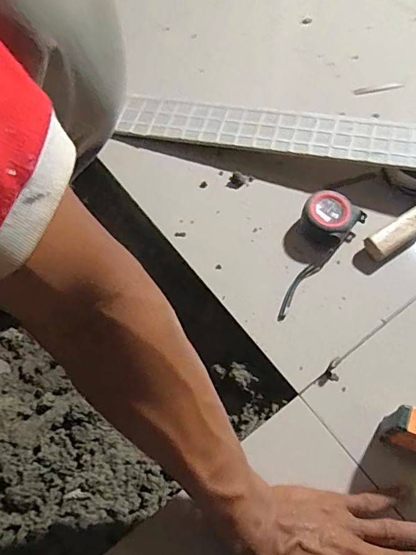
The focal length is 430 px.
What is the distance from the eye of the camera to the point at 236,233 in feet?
1.741

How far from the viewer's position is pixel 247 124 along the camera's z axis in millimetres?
583

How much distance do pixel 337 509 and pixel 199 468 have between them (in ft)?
0.461

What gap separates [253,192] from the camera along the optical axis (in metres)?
0.567

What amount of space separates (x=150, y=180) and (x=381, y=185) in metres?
0.295

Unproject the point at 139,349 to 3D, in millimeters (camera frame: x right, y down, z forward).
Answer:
(-41, 47, 270)

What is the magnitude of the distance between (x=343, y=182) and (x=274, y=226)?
104mm

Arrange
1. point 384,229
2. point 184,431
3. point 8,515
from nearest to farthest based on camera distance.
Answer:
point 184,431
point 8,515
point 384,229

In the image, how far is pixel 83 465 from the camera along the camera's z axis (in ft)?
1.479

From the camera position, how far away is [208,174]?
1.913 ft

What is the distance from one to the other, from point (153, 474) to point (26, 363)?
198mm

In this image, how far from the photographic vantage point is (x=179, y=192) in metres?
0.570

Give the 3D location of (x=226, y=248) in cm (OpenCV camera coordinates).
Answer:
(2.7, -3.1, 52.4)

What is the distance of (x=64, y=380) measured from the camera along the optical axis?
1.656 feet

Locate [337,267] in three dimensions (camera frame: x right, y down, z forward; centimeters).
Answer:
(15.6, -0.8, 49.3)

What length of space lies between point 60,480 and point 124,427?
0.199 metres

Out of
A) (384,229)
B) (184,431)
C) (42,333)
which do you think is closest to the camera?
(42,333)

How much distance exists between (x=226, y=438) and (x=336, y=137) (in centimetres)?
40.7

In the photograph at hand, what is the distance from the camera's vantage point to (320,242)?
500 millimetres

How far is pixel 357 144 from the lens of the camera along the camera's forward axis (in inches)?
20.88

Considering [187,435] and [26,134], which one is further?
[187,435]

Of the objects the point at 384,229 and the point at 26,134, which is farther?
the point at 384,229

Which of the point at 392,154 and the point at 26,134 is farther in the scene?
the point at 392,154
